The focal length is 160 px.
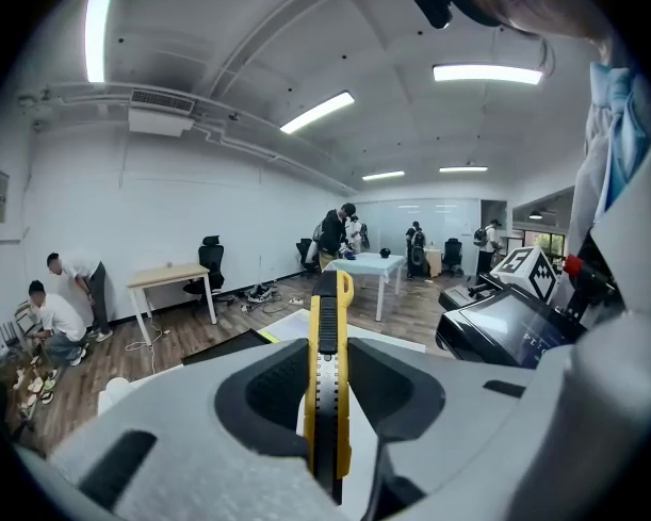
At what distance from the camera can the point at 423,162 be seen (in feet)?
14.139

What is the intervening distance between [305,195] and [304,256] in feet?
5.753

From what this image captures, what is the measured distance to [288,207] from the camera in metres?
3.842

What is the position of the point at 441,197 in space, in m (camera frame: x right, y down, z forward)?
(3.600, -1.958, 4.183)

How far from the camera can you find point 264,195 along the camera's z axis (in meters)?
3.277

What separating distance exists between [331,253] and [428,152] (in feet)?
14.247

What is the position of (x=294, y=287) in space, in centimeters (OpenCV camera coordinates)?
(-66.3, 57.3, 339.0)

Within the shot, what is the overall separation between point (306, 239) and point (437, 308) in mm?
3012

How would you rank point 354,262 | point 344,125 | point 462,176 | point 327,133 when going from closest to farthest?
1. point 354,262
2. point 344,125
3. point 327,133
4. point 462,176

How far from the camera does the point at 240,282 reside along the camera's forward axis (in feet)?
9.962

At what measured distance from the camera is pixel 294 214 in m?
4.030

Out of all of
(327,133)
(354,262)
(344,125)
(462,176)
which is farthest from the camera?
(462,176)

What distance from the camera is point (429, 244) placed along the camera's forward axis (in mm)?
4495

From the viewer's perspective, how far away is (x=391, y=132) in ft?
10.218

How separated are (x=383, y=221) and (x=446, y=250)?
2.285 m

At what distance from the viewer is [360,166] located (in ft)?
16.970

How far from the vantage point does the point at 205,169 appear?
219.7cm

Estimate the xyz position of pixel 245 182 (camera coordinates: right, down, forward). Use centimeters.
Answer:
(-161.1, -157.5, 287.7)

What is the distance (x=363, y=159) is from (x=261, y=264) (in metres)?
4.432

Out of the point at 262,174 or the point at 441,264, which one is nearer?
the point at 262,174

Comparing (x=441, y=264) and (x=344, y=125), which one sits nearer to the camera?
(x=344, y=125)

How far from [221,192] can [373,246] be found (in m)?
4.828

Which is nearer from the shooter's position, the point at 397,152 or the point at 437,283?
the point at 437,283
